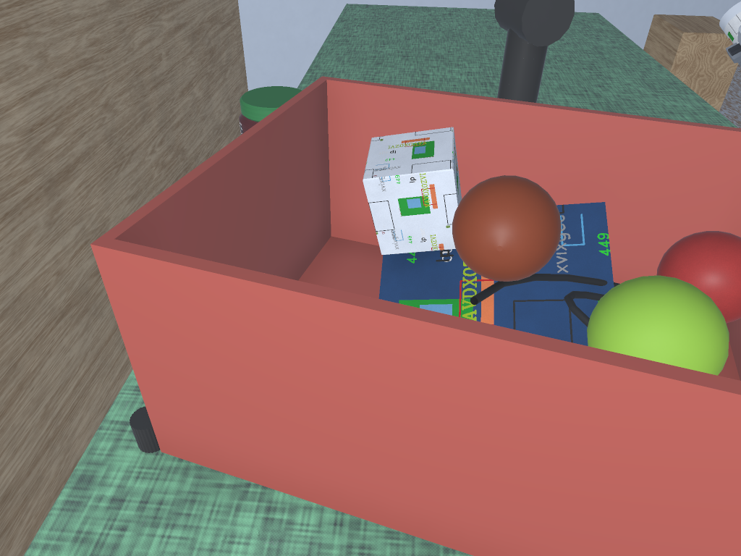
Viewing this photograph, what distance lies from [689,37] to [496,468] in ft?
9.003

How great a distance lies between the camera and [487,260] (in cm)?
32.6

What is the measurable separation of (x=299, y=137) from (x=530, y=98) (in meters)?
0.405

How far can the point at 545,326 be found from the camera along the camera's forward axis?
41.0 cm

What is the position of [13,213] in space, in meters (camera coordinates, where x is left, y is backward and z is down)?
(0.496, -0.763, -0.089)

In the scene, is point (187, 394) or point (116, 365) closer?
point (187, 394)

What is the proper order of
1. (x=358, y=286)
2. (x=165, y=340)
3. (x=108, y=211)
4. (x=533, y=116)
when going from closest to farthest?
(x=165, y=340)
(x=533, y=116)
(x=358, y=286)
(x=108, y=211)

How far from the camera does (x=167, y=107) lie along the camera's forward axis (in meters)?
1.227

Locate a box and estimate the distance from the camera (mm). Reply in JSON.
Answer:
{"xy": [413, 190], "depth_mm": 408}

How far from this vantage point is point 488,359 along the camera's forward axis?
233mm

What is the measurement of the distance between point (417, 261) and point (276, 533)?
23.4 cm

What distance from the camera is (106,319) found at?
1.024 metres

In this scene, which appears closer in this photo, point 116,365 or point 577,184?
point 577,184

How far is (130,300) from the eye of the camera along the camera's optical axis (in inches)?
11.45

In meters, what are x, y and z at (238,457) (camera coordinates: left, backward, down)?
(0.083, -0.347, 0.113)

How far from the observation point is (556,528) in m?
0.284

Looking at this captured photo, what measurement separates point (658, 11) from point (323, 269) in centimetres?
449.4

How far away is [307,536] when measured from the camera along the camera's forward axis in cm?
33.1
